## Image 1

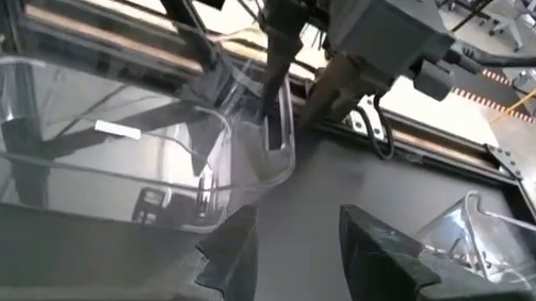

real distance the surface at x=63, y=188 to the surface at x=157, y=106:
12 centimeters.
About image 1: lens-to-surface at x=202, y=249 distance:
7 centimeters.
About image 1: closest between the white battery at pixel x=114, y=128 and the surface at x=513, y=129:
The white battery at pixel x=114, y=128.
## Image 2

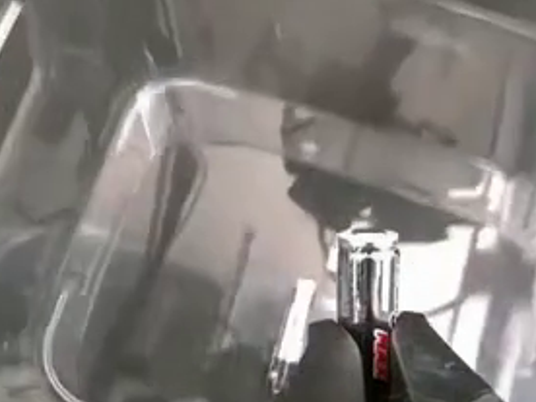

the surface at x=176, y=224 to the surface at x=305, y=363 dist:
18 centimeters.
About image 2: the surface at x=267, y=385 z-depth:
25 centimeters.
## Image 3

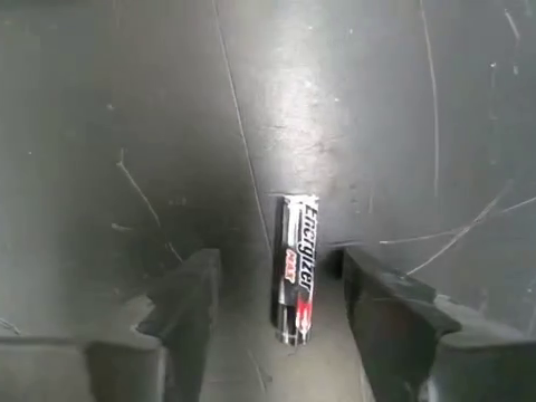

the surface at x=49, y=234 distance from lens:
10 centimeters.
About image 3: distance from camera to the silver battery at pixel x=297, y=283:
10 centimeters.
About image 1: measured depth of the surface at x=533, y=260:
49 centimeters.
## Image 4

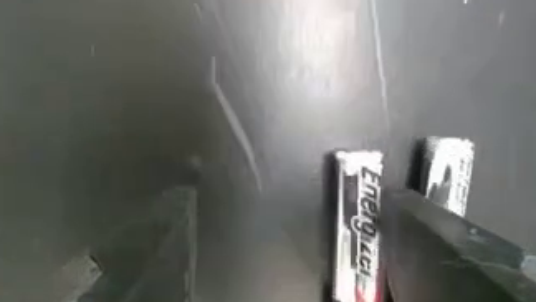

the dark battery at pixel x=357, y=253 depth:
12 centimeters.
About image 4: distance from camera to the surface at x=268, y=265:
12 centimeters.
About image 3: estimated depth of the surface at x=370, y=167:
11 centimeters.
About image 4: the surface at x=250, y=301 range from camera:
12 centimeters.
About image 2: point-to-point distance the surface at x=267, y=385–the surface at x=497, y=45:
19 centimeters.
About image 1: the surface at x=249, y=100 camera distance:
35 centimeters.
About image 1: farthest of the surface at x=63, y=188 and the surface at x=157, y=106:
The surface at x=157, y=106.
